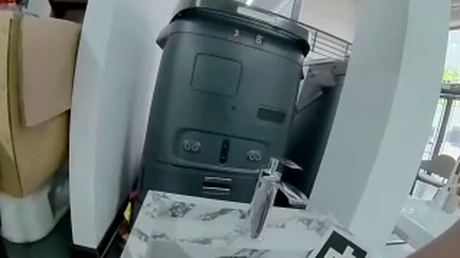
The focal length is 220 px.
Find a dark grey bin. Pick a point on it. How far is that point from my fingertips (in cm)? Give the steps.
Where the fingertips would meet: at (246, 251), depth ≈ 11.0 cm
Dark grey bin: at (224, 118), depth ≈ 73.2 cm
Forward = object depth - fingertip depth = 73.2 - 11.0 = 62.2 cm
Right of the fingertips ≈ -3.3 cm
Down from the fingertips ≈ -16.4 cm
Straight-line distance = sqrt(forward^2 + right^2 + down^2) = sqrt(62.2^2 + (-3.3)^2 + (-16.4)^2) = 64.4 cm
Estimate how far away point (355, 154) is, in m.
0.59
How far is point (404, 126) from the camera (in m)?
0.50
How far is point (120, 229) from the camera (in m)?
0.83
